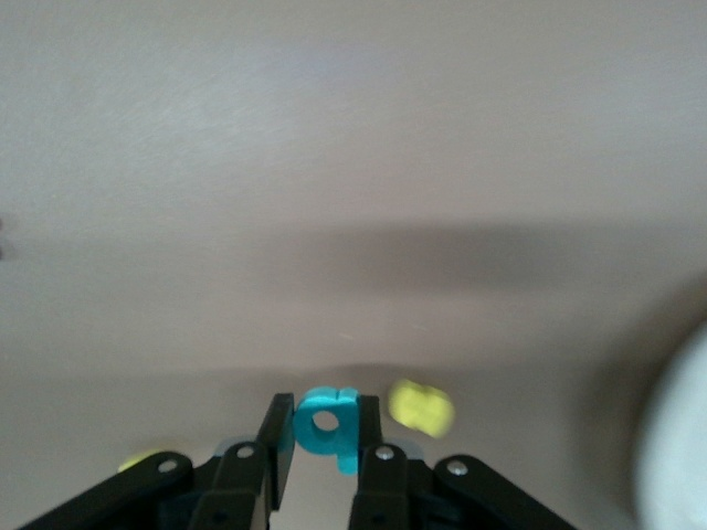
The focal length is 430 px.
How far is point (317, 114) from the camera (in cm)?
18.0
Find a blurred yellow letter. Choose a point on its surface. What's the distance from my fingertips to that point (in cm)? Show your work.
Where the fingertips would meet: at (328, 422), depth ≈ 16.4 cm
Blurred yellow letter: at (421, 406), depth ≈ 20.0 cm
Ahead = object depth - fingertip depth = 20.0 - 16.4 = 3.6 cm
Right of the fingertips ≈ 4.1 cm
Down from the fingertips ≈ 0.6 cm
Straight-line distance = √(ahead² + right² + down²) = √(3.6² + 4.1² + 0.6²) = 5.5 cm
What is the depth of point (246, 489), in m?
0.098
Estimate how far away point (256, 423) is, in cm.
20.9
